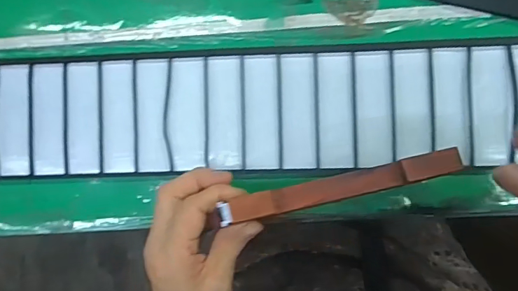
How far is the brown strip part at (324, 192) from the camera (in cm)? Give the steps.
Endpoints: (217, 215), (461, 158)
True size ≈ 15.6 cm
Apparent size = √((461 − 217)² + (215 − 158)²) = 251 px
Focal length ≈ 430 px
Distance from the camera = focal length × true size / apparent size = 430 × 15.6 / 251 = 26.7 cm
